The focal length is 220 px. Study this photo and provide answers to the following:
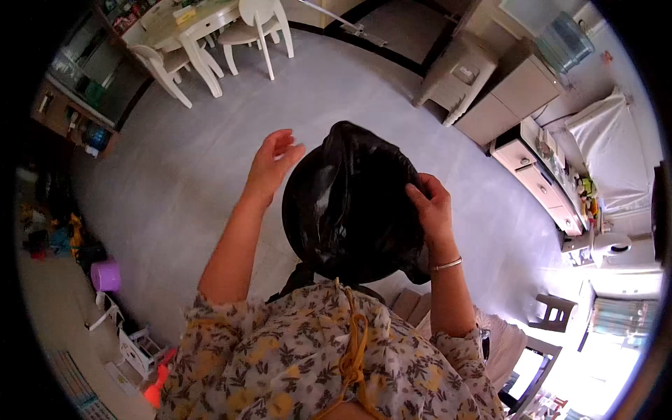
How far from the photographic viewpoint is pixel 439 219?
0.306 meters

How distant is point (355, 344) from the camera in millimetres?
193

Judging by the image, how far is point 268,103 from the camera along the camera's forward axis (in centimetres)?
137.1

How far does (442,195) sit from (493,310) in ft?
5.862

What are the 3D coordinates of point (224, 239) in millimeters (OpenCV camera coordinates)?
(-173, 34, 280)

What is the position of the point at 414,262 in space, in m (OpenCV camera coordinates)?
(0.122, 0.078, 0.339)

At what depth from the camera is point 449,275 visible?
1.026 feet

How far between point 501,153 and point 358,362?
1.844 m

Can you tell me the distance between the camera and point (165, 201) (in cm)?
118.1

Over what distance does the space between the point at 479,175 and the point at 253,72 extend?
6.604 ft

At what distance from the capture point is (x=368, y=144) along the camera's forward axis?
0.335m

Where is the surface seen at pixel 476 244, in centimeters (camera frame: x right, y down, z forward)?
(101.2, 21.4, 137.2)

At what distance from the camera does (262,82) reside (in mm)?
1382

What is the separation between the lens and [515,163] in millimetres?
1335

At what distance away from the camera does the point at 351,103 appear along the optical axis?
4.824 ft

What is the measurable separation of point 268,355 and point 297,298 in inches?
5.95

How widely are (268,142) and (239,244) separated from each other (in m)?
0.166
